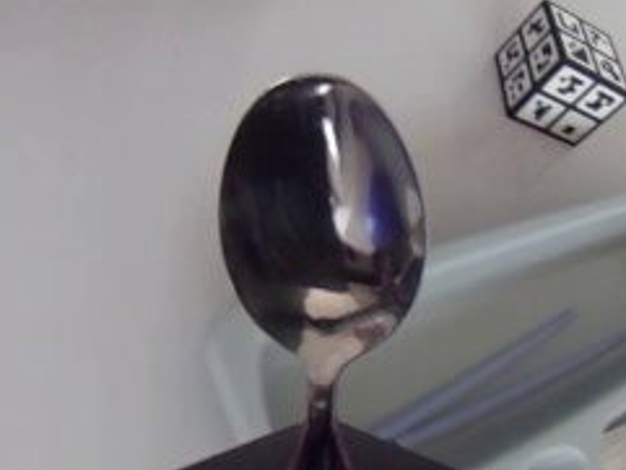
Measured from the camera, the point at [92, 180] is 23.5 centimeters away.
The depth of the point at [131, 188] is 24.0 centimeters.
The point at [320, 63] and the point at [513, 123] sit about 13.1 centimeters from each other.
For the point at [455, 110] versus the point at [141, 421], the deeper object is the point at [455, 110].
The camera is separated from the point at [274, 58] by 30.4 centimeters.
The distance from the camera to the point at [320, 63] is 31.6 centimeters.
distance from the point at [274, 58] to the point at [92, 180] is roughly 12.2 centimeters
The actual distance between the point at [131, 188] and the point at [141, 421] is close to 9.7 centimeters.
